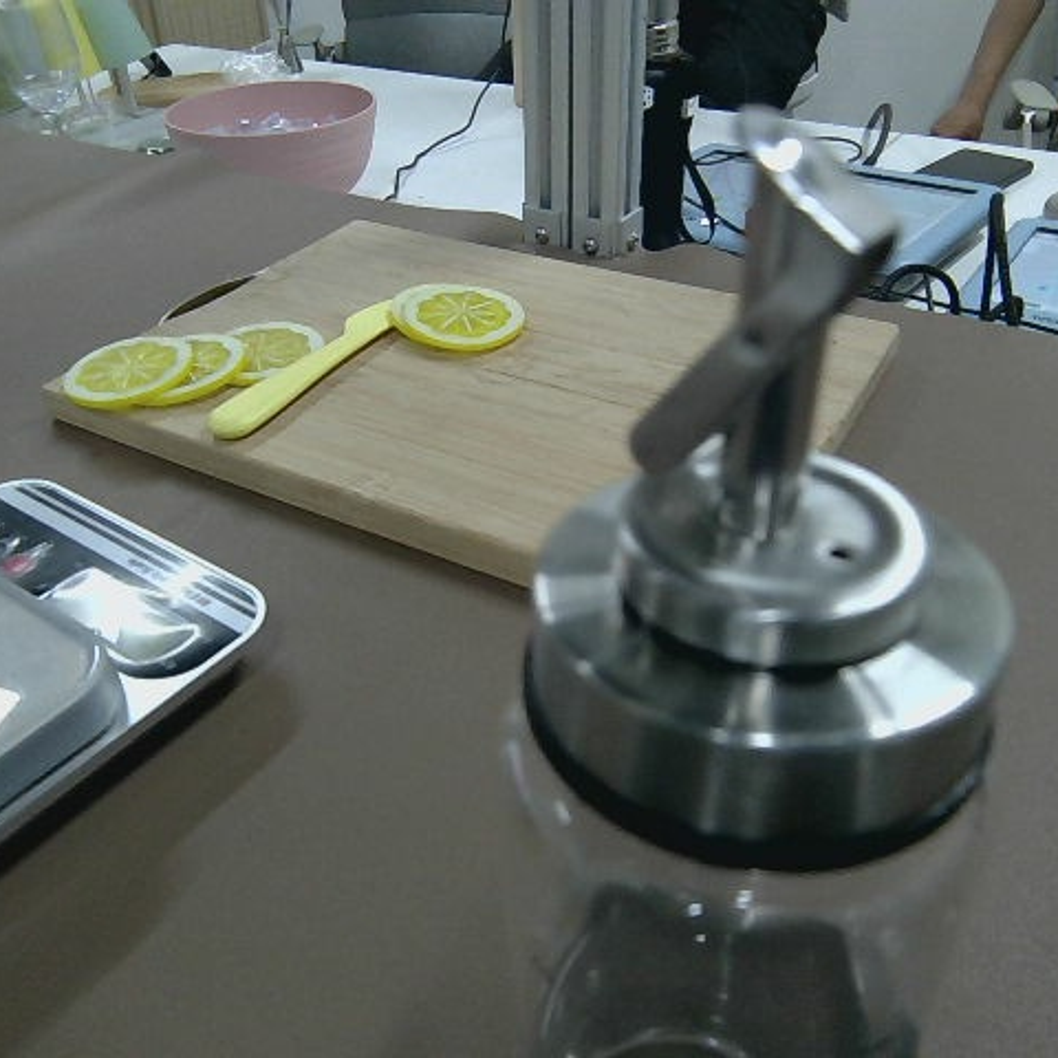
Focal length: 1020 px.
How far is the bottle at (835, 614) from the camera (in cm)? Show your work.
Real size ≈ 4.9 cm
Edges: (538, 568), (1008, 642)
Apparent size = √((1008 - 538)² + (642 - 568)²) = 476 px
Distance = focal length · real size / apparent size = 1020 · 4.9 / 476 = 10.5 cm
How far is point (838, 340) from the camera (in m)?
0.476
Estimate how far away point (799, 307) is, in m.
0.091
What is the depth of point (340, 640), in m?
0.347
